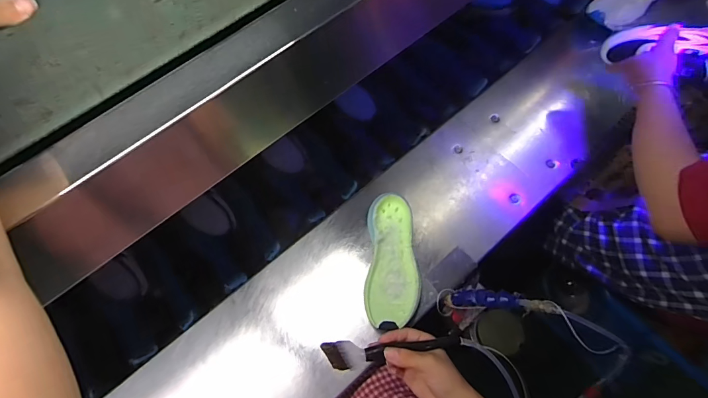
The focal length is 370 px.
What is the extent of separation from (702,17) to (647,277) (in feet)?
2.124

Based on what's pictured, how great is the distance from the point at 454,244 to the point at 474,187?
0.122 meters

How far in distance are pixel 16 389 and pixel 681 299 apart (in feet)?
2.784

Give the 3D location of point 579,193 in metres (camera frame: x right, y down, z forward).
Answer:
(0.512, -0.013, 0.832)

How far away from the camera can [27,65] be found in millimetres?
290

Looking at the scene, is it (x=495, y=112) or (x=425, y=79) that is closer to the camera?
(x=495, y=112)

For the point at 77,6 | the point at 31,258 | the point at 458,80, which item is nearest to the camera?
the point at 77,6

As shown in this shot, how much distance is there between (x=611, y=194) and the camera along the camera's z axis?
0.791 metres

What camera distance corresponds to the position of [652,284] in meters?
0.659

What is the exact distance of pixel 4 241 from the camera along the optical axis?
204mm

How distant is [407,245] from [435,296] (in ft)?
0.315

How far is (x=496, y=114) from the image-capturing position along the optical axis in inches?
29.62

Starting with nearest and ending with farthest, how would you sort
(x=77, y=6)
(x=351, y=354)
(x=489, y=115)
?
(x=77, y=6) → (x=351, y=354) → (x=489, y=115)

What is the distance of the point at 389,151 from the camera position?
818 millimetres

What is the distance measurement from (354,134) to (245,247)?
0.327 m

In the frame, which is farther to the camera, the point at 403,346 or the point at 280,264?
the point at 280,264

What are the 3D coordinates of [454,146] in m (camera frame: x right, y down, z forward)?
(0.199, -0.105, 0.731)

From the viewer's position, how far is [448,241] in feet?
2.166

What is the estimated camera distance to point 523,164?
0.720 m

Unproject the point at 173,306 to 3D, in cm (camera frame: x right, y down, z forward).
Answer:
(-34.1, 20.3, 69.3)

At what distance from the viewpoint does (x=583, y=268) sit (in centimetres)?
81.3

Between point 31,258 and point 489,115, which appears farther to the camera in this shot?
point 489,115

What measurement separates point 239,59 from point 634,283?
31.32 inches
